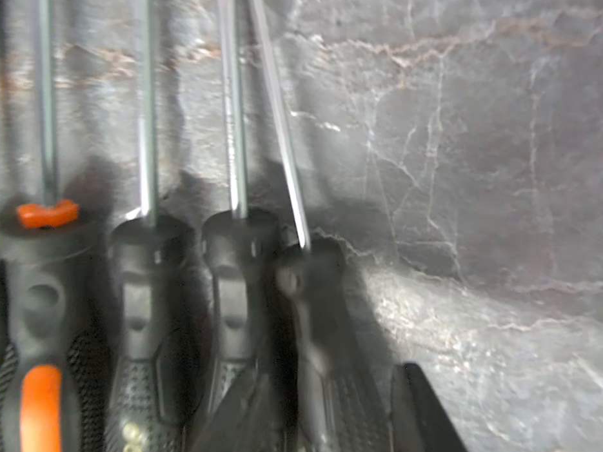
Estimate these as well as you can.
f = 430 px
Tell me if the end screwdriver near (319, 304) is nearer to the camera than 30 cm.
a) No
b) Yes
b)
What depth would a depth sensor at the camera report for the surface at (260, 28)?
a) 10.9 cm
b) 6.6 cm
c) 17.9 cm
a)
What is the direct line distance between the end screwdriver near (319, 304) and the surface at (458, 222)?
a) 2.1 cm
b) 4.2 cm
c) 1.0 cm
b)
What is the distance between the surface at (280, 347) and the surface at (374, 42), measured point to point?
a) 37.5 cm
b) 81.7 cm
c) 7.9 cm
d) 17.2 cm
c)
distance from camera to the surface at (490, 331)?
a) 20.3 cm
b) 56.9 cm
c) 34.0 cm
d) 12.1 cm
d)
